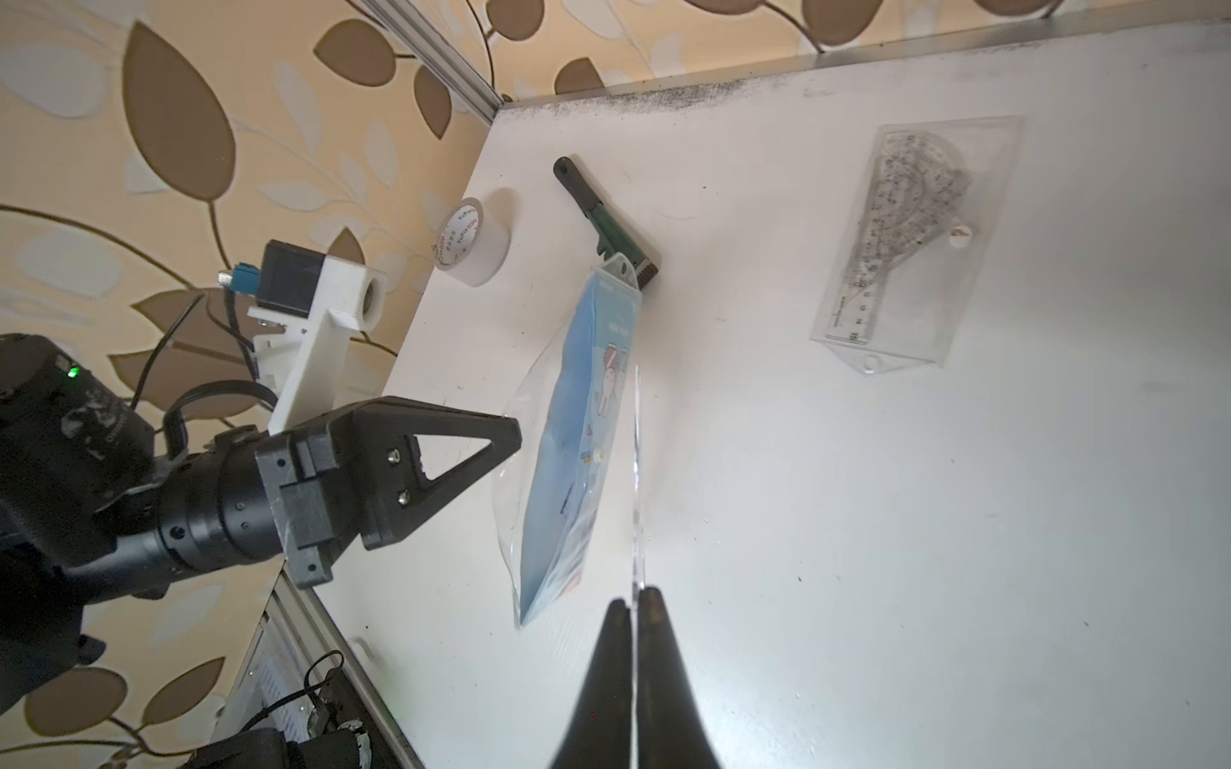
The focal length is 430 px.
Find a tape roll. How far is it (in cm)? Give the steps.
Position in the image: (472, 244)
Edge pixels: (454, 276), (488, 217)
Size in the image = √((488 − 454)² + (276 − 217)²) = 68 px
True size ≈ 8.1 cm
Distance from the camera = focal length × true size ÷ size in the image = 430 × 8.1 ÷ 68 = 51.2 cm
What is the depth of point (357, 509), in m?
0.22
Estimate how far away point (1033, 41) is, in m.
0.30
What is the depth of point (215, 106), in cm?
48.2
